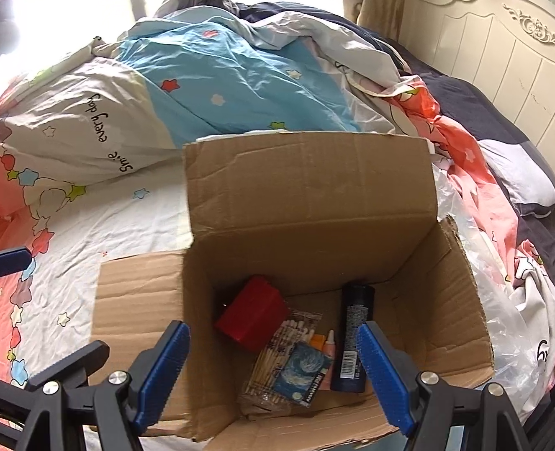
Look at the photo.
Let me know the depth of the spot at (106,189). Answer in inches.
Roughly 18.6 in from the viewpoint.

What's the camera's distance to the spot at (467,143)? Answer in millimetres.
Depth: 436 mm.

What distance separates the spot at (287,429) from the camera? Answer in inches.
About 7.2 in from the camera.

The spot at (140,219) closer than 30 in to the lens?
Yep

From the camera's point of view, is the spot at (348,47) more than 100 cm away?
Nope

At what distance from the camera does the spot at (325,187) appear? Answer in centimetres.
Maybe 21.1 cm.

